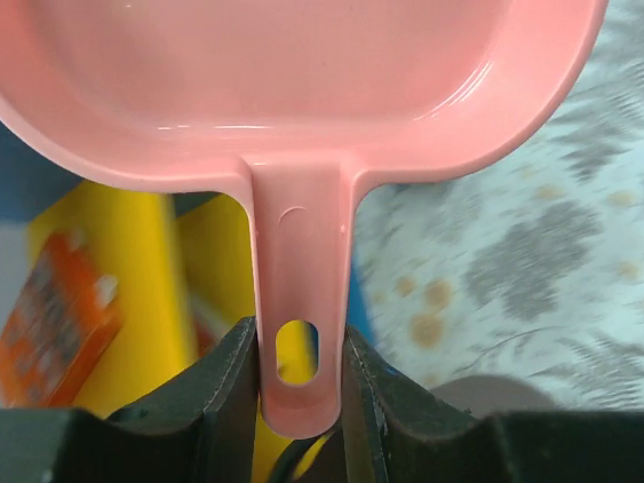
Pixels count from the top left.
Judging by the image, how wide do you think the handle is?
around 1.0 inches
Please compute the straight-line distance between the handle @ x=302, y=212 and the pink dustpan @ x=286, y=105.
around 1.4 inches
